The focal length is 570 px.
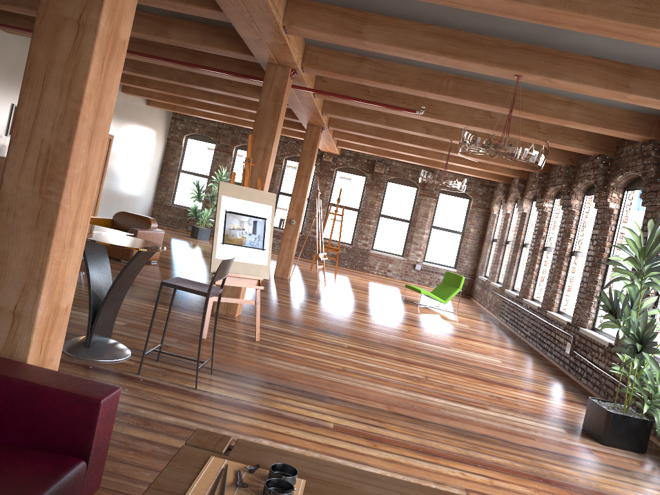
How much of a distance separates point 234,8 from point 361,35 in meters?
1.18

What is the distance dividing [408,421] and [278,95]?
13.3ft

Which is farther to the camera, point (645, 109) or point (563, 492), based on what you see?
point (645, 109)

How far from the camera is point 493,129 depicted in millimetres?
5018

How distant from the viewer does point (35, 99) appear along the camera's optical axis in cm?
248

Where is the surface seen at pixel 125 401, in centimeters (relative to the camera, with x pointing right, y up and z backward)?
(-134, -118, -374)

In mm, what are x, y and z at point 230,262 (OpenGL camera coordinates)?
(-777, -319, -4456)

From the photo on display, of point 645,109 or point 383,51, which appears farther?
point 645,109

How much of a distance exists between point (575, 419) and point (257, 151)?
178 inches

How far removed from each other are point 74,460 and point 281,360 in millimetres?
3392

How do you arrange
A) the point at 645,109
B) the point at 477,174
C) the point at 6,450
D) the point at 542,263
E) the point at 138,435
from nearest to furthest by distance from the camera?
1. the point at 6,450
2. the point at 138,435
3. the point at 645,109
4. the point at 542,263
5. the point at 477,174

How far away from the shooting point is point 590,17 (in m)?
3.75

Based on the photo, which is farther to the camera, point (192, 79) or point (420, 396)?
point (192, 79)

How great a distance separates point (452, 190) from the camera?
32.8 ft

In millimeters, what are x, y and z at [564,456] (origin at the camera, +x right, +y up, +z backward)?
(1879, -1884, -4580)

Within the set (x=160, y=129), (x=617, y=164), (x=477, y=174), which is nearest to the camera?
(x=617, y=164)

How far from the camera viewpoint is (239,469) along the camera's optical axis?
78.9 inches

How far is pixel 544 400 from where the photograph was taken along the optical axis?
6.23 m

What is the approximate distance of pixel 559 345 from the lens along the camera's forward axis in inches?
336

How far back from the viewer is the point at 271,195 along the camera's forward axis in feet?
20.7

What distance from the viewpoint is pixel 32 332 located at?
2.48 meters

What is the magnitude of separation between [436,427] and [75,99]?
11.9 ft

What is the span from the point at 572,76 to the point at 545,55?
30 centimetres
